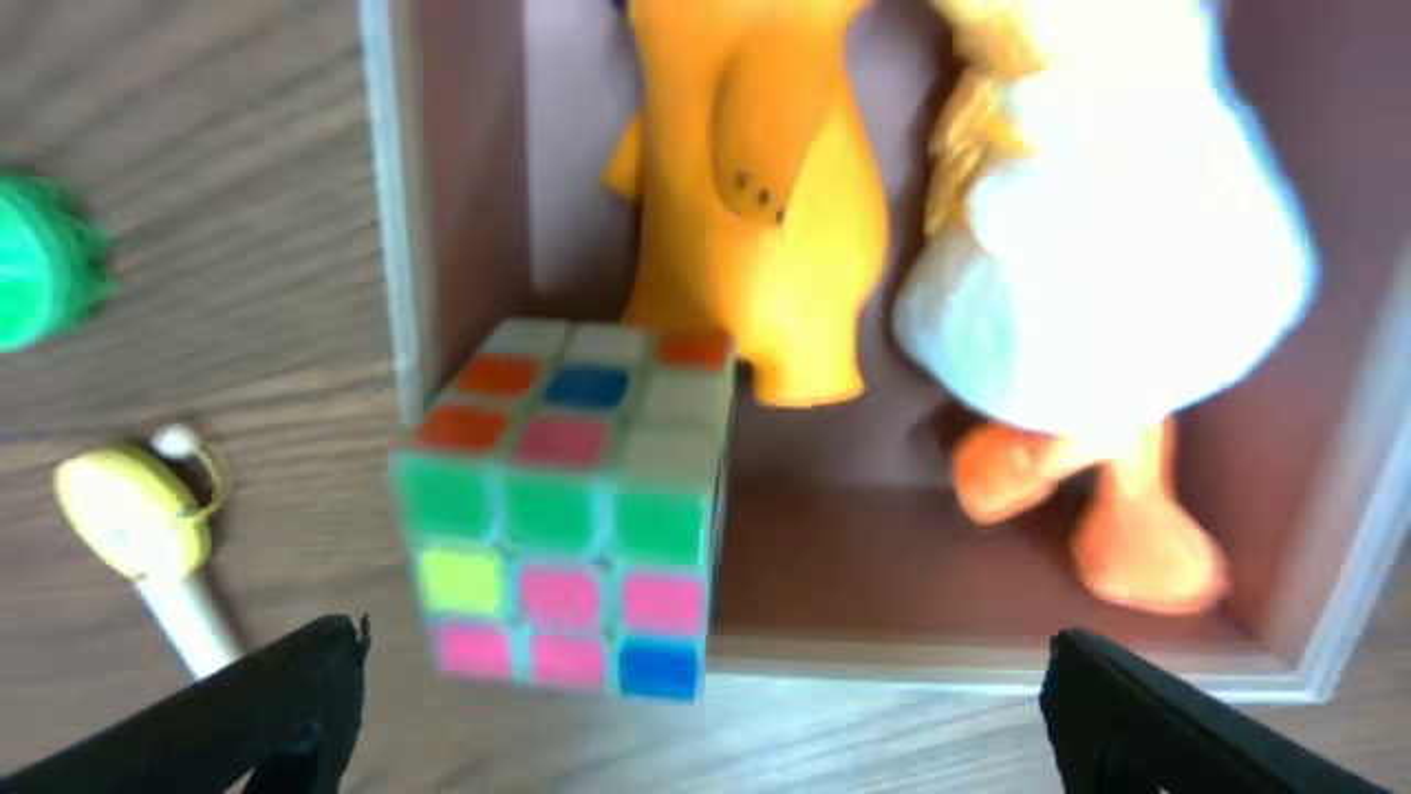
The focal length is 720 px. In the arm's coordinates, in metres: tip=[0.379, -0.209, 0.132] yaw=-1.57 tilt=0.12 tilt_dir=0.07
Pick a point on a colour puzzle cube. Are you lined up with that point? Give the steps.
Colour puzzle cube: pixel (556, 470)
Spot straight below the gripper: (704, 542)
Offset right in the image: about -0.025 m
Offset up in the image: about 0.011 m
Image right, in the arm's axes = (cos(yaw), sin(yaw)) = (cos(-1.57), sin(-1.57)) = (0.001, -1.000)
Image up, in the arm's axes = (-sin(yaw), cos(yaw)) = (1.000, 0.001)
Move = offset right * image right + offset up * image up = -0.025 * (0.001, -1.000) + 0.011 * (1.000, 0.001) = (0.011, 0.025) m
New position = tip + move = (0.379, -0.209) + (0.011, 0.025) = (0.390, -0.184) m
Length of the move = sqrt(0.011^2 + 0.025^2) = 0.027 m
Lined up (within 0.02 m)? 0.027 >= 0.02, so no
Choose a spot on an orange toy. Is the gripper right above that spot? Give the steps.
Orange toy: pixel (741, 164)
Spot straight below the gripper: (704, 542)
Offset right in the image: about 0.006 m
Offset up in the image: about 0.060 m
Image right, in the arm's axes = (cos(yaw), sin(yaw)) = (cos(-1.57), sin(-1.57)) = (0.001, -1.000)
Image up, in the arm's axes = (-sin(yaw), cos(yaw)) = (1.000, 0.001)
Move = offset right * image right + offset up * image up = 0.006 * (0.001, -1.000) + 0.060 * (1.000, 0.001) = (0.060, -0.006) m
New position = tip + move = (0.379, -0.209) + (0.060, -0.006) = (0.439, -0.215) m
Length of the move = sqrt(0.060^2 + (-0.006)^2) = 0.060 m
Lined up (within 0.02 m)? 0.060 >= 0.02, so no
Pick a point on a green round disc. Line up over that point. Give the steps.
Green round disc: pixel (51, 243)
Spot straight below the gripper: (704, 542)
Offset right in the image: about -0.185 m
Offset up in the image: about 0.036 m
Image right, in the arm's axes = (cos(yaw), sin(yaw)) = (cos(-1.57), sin(-1.57)) = (0.001, -1.000)
Image up, in the arm's axes = (-sin(yaw), cos(yaw)) = (1.000, 0.001)
Move = offset right * image right + offset up * image up = -0.185 * (0.001, -1.000) + 0.036 * (1.000, 0.001) = (0.036, 0.185) m
New position = tip + move = (0.379, -0.209) + (0.036, 0.185) = (0.415, -0.024) m
Length of the move = sqrt(0.036^2 + 0.185^2) = 0.188 m
Lined up already (within 0.02 m)? 0.188 >= 0.02, so no
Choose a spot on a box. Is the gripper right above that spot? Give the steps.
Box: pixel (874, 594)
Spot straight below the gripper: (704, 542)
Offset right in the image: about 0.044 m
Offset up in the image: about -0.046 m
Image right, in the arm's axes = (cos(yaw), sin(yaw)) = (cos(-1.57), sin(-1.57)) = (0.001, -1.000)
Image up, in the arm's axes = (-sin(yaw), cos(yaw)) = (1.000, 0.001)
Move = offset right * image right + offset up * image up = 0.044 * (0.001, -1.000) + (-0.046) * (1.000, 0.001) = (-0.046, -0.044) m
New position = tip + move = (0.379, -0.209) + (-0.046, -0.044) = (0.333, -0.253) m
Length of the move = sqrt((-0.046)^2 + (-0.044)^2) = 0.064 m
Lined up (within 0.02 m)? 0.064 >= 0.02, so no
